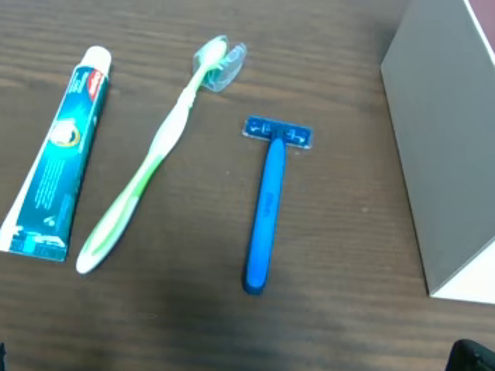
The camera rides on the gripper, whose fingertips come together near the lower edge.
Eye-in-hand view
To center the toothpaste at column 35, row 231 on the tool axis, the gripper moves 8.7 cm to the left and 3.5 cm down.
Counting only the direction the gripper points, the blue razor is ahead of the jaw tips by 19.9 cm.
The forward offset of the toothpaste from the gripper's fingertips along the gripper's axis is 12.0 cm.
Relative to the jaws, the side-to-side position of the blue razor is 4.0 cm to the right.
